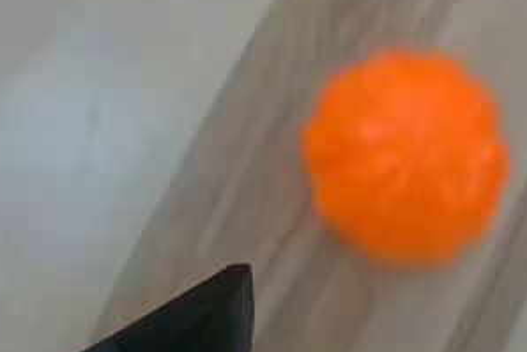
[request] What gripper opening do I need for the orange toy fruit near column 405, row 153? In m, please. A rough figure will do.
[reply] It's about 0.05 meters across.
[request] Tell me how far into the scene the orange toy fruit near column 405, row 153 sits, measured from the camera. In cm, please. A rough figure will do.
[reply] It's about 13 centimeters away.
